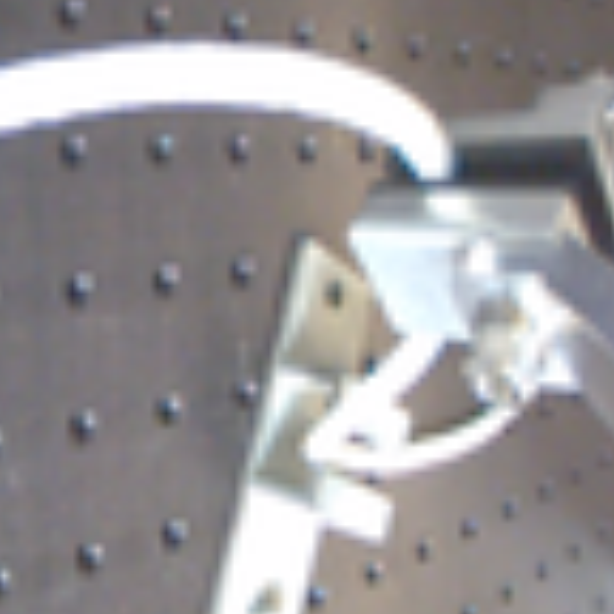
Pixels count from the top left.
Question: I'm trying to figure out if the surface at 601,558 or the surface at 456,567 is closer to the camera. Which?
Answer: surface at 456,567

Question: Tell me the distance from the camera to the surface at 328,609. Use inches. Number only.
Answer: 10.3

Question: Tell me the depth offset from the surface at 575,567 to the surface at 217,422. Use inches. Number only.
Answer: -5.1

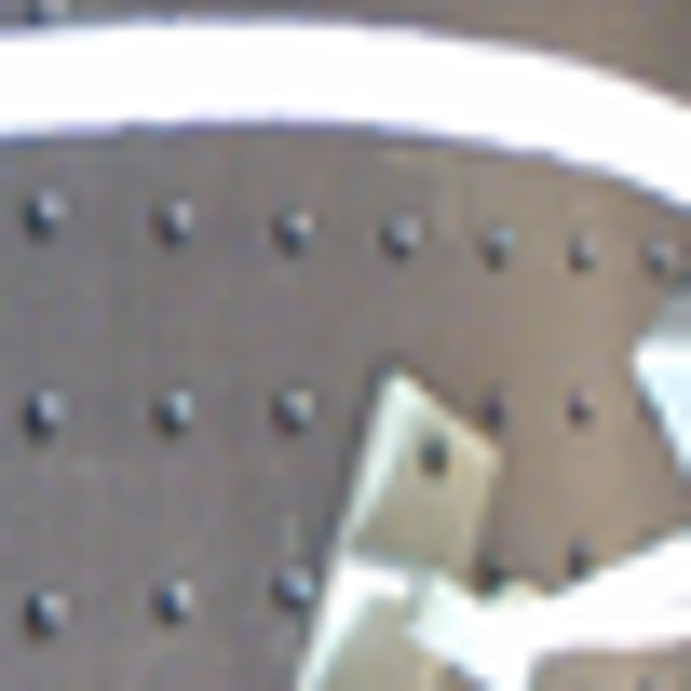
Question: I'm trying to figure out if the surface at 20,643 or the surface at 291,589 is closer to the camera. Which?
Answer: surface at 20,643

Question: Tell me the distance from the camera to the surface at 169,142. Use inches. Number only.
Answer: 9.5

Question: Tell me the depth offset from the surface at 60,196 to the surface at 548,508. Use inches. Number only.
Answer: 2.5

